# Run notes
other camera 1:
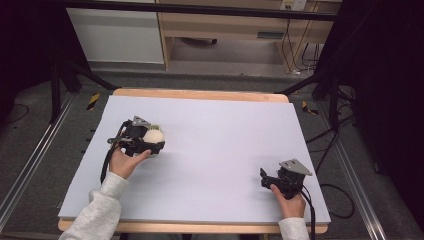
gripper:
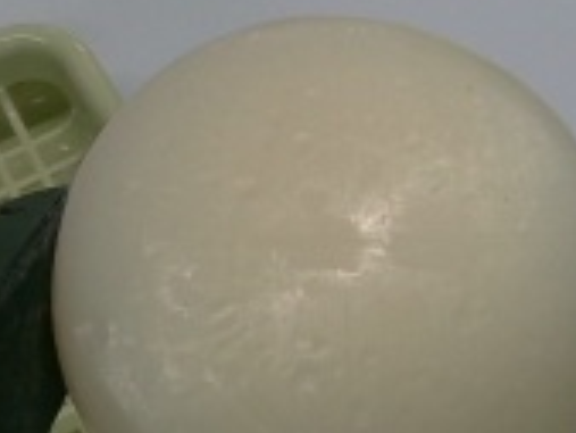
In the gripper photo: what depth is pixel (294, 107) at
About 3.0 inches.

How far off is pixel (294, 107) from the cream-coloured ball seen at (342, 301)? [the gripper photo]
Around 0.8 inches, point to point.

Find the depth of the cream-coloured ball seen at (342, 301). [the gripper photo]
Maybe 2.7 inches.

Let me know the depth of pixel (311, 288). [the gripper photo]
Approximately 2.7 inches.

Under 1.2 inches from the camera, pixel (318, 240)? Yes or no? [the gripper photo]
No

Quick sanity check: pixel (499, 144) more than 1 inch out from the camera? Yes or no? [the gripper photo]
Yes

